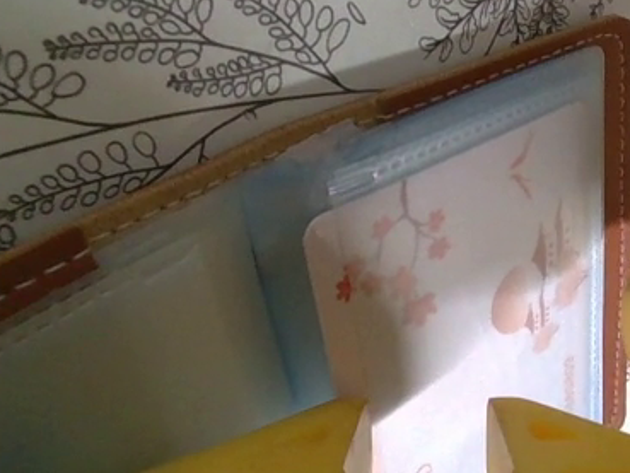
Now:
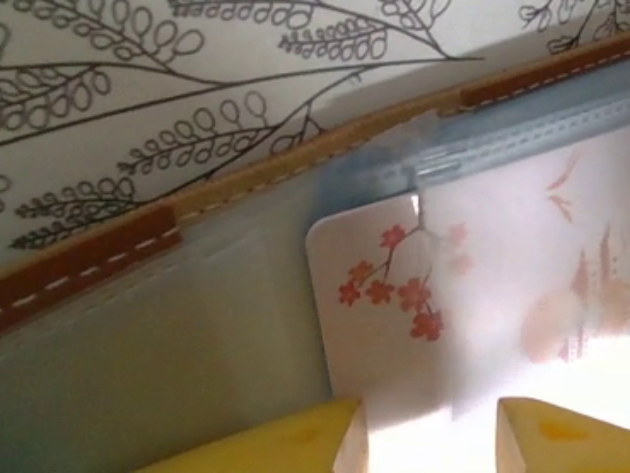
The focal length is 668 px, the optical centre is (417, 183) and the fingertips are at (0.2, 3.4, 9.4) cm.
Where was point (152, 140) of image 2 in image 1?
[33, 186]
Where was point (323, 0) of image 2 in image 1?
[212, 38]
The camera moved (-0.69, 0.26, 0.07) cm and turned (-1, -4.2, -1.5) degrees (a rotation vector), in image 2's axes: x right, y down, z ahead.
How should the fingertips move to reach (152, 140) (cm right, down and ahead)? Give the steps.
In image 1: (33, 186)
Lens distortion: small
Corrected for the turn = (33, 186) rotated by (1, 4.2, 1.5) degrees = (96, 165)
Parallax in x = 96 - 152 = -56 px
Pixels from centre = 96 - 417 = -321 px
Depth = (focal length * move right - pixels from centre * move ahead) / parallax = (668 * (-0.69) - (-321) * 0.07) / (-56) = (-460.92 - (-22.47)) / (-56) = -438.45 / (-56) = 7.8 cm
Right of the camera = (x - centre x) * depth / focal length = (152 - 417) * 7.8 / 668 = -3.1 cm
Down from the camera = (y - centre y) * depth / focal length = (140 - 183) * 7.8 / 668 = -0.5 cm
From the fingertips = (right, down, depth) - fingertips = (-3.1, -0.5, 7.8) - (0.2, 3.4, 9.4) = (-3.3, -3.9, -1.6) cm
Is that point where the fingertips would close? no
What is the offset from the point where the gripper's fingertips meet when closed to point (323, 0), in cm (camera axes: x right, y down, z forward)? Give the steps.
In image 1: (212, 38)
Lens distortion: small
Corrected for the turn = (212, 38) rotated by (1, 4.2, 1.5) degrees = (268, 24)
Parallax in x = 268 - 323 = -55 px
Pixels from centre = 268 - 417 = -149 px
Depth = (focal length * move right - pixels from centre * move ahead) / parallax = (668 * (-0.69) - (-149) * 0.07) / (-55) = (-460.92 - (-10.43)) / (-55) = -450.49 / (-55) = 8.2 cm
Right of the camera = (x - centre x) * depth / focal length = (323 - 417) * 8.2 / 668 = -1.2 cm
Down from the camera = (y - centre y) * depth / focal length = (0 - 183) * 8.2 / 668 = -2.2 cm
From the fingertips = (right, down, depth) - fingertips = (-1.2, -2.2, 8.2) - (0.2, 3.4, 9.4) = (-1.4, -5.6, -1.2) cm
Is that point where the fingertips would close? no
